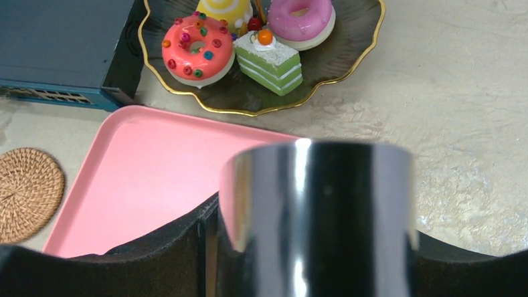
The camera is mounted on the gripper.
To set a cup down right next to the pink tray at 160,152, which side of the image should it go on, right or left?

left

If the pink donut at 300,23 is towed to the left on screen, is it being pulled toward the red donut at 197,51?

yes

